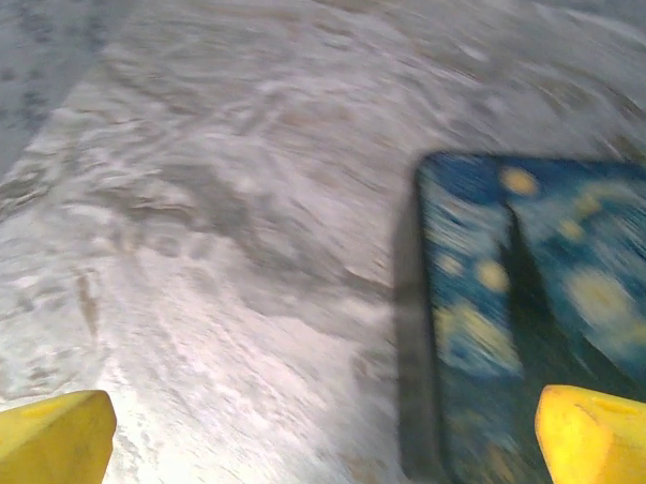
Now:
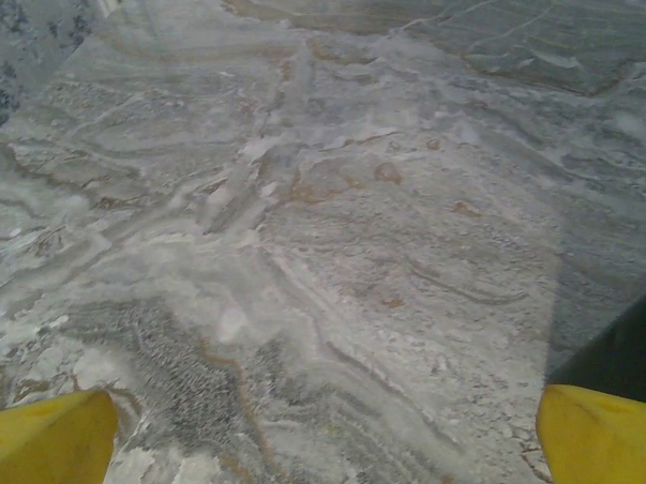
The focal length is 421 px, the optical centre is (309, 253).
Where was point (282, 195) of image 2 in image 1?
[281, 118]
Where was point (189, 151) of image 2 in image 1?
[226, 83]
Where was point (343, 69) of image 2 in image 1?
[331, 37]
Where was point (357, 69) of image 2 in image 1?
[340, 38]
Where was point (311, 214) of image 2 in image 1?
[294, 132]
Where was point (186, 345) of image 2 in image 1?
[221, 191]
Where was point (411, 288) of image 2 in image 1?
[340, 178]
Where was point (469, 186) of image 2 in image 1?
[387, 128]
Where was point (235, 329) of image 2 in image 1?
[246, 186]
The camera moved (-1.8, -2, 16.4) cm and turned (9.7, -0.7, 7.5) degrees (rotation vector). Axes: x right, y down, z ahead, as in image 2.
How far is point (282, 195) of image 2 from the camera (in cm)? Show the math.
In image 1: (281, 118)
Lens distortion: small
Without the rotation = (281, 118) rotated by (-9.7, 0.7, -7.5) degrees = (275, 197)
Shift in x = 275 - 282 = -7 px, too small to triangulate
Estimated depth ≈ 20.8 cm
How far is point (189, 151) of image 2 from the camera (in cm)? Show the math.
In image 1: (226, 83)
Lens distortion: small
Without the rotation = (226, 83) rotated by (-9.7, 0.7, -7.5) degrees = (219, 172)
Shift in x = 219 - 189 = 30 px
Pixels from centre = 219 - 309 = -90 px
Depth = (focal length · move right - pixels from centre · move ahead) / shift = (421 · (-1.8) - (-90) · 16.4) / 30 = (-757.8 - (-1476)) / 30 = 718.2 / 30 = 23.9 cm
